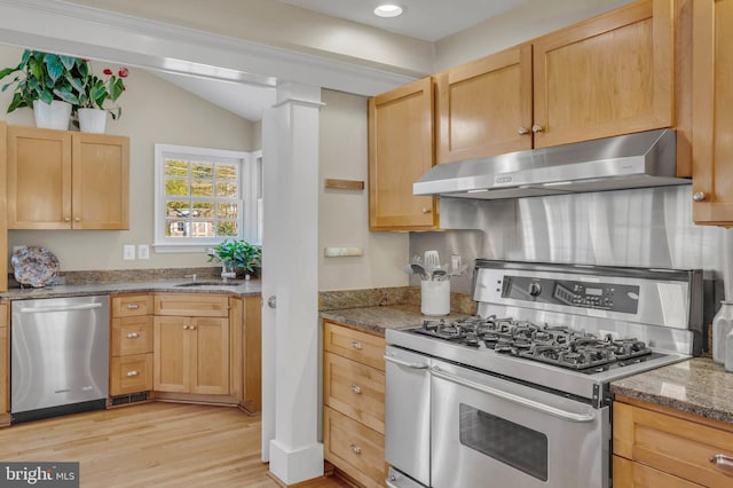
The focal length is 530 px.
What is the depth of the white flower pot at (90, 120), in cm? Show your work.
Edges: (77, 120), (107, 120)
Actual span ≈ 22.4 cm
Span in pixels = 107 - 77 = 30 px
Distance = focal length × actual span / span in pixels = 530 × 22.4 / 30 = 395.7 cm
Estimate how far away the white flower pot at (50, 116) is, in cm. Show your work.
Edges: (33, 114), (71, 114)
Actual span ≈ 28.1 cm
Span in pixels = 71 - 33 = 38 px
Distance = focal length × actual span / span in pixels = 530 × 28.1 / 38 = 391.9 cm
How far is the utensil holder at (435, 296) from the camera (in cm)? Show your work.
Edges: (435, 279), (435, 317)
Actual span ≈ 19.2 cm
Span in pixels = 317 - 279 = 38 px
Distance = focal length × actual span / span in pixels = 530 × 19.2 / 38 = 267.8 cm
